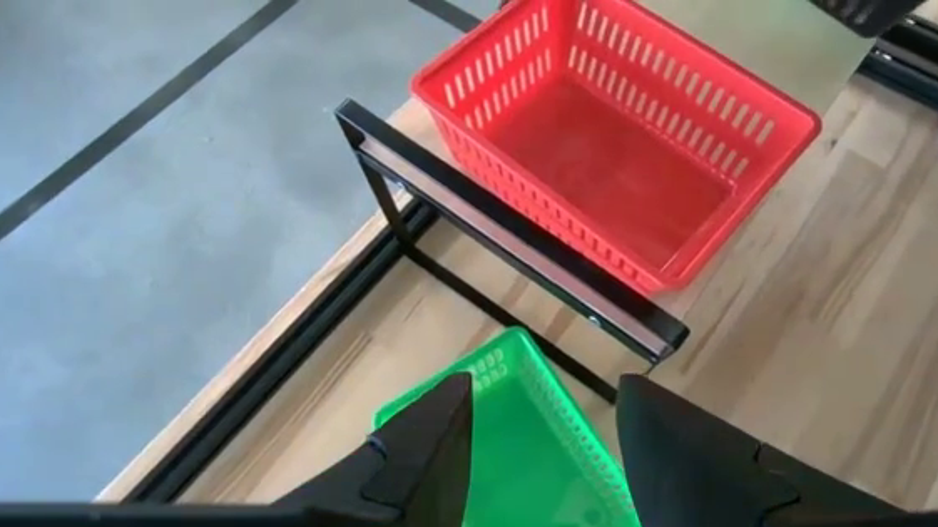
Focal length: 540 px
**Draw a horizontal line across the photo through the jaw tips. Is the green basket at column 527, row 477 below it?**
yes

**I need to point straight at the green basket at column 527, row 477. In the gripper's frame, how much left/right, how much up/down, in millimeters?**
4 to the right, then 184 down

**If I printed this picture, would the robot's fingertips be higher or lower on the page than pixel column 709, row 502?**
higher

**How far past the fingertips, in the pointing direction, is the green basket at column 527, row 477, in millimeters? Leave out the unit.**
215

